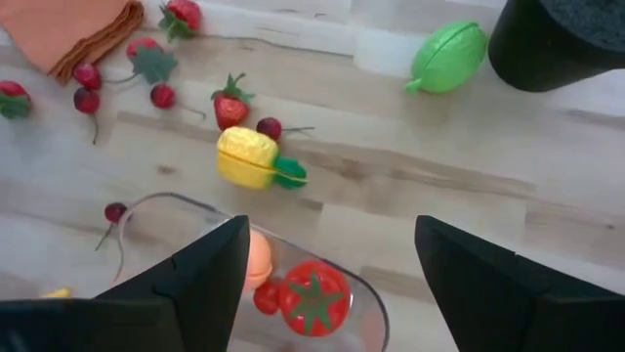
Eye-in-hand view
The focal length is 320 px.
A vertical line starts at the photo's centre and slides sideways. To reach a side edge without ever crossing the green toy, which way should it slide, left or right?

Left

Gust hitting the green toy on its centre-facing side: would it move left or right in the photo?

Right

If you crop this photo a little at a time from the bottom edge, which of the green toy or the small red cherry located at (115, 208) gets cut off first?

The small red cherry

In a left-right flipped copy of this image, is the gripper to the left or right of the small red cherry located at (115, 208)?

Left

